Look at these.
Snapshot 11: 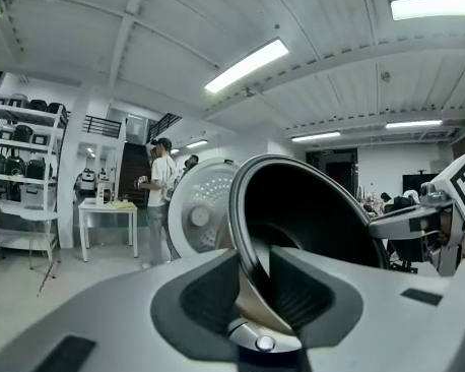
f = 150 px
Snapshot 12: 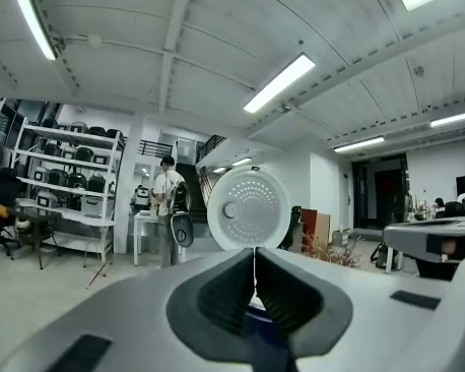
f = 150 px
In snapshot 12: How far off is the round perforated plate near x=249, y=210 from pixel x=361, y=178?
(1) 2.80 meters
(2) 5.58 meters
(2) 5.58 meters
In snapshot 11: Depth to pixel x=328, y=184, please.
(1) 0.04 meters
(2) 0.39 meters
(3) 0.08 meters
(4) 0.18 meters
(4) 0.18 meters
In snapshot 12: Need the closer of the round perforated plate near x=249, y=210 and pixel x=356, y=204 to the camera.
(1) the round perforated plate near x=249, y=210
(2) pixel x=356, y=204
(1) the round perforated plate near x=249, y=210
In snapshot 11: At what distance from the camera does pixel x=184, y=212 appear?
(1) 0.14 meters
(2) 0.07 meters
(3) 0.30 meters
(3) 0.30 meters
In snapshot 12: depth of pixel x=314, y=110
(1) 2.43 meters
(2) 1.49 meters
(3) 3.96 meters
(1) 2.43 meters
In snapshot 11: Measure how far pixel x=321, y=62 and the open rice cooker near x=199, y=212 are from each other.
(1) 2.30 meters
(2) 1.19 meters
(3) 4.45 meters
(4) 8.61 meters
(1) 2.30 meters
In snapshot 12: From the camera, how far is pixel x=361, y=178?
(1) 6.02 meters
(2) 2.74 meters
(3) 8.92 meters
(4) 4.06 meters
(4) 4.06 meters
